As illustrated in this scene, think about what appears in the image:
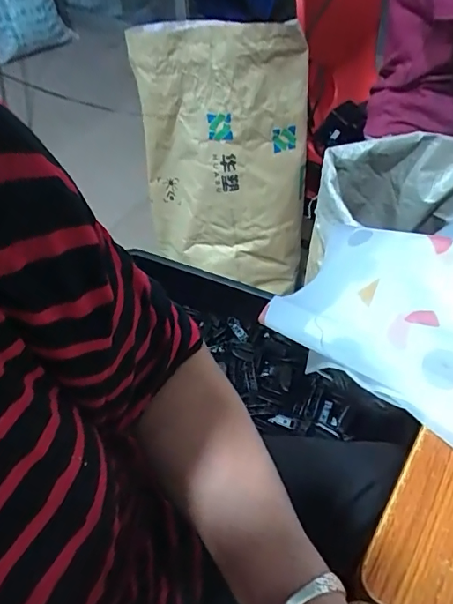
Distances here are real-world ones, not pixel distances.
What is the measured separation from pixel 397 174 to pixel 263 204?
225 millimetres

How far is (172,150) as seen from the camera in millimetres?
875

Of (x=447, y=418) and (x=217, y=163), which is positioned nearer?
(x=447, y=418)

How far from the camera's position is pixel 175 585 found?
1.272 feet

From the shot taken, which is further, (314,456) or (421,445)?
(314,456)

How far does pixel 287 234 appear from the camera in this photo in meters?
0.923

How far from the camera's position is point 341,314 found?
46.1 centimetres

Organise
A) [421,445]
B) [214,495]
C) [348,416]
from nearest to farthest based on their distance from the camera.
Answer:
[214,495]
[421,445]
[348,416]

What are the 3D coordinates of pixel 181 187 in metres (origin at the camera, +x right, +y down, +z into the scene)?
(-0.084, -0.211, 0.906)

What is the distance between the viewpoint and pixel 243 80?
74.9 cm

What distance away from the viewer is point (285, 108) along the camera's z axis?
2.565 feet

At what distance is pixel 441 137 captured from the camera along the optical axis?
2.392ft

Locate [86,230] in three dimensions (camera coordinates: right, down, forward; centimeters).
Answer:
(-7.1, -3.6, 25.0)

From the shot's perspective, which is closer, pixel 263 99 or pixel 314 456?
pixel 314 456

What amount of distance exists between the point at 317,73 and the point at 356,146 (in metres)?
0.403

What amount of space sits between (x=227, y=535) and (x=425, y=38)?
776mm

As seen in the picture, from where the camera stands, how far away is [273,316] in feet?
1.597

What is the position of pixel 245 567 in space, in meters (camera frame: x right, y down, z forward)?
(0.010, 0.145, 0.267)

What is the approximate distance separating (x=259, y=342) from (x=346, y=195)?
0.975ft

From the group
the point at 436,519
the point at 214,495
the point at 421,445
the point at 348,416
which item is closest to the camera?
the point at 214,495

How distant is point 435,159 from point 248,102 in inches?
11.90

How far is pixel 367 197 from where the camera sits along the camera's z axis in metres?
0.822

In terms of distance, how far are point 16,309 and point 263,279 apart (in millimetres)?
747
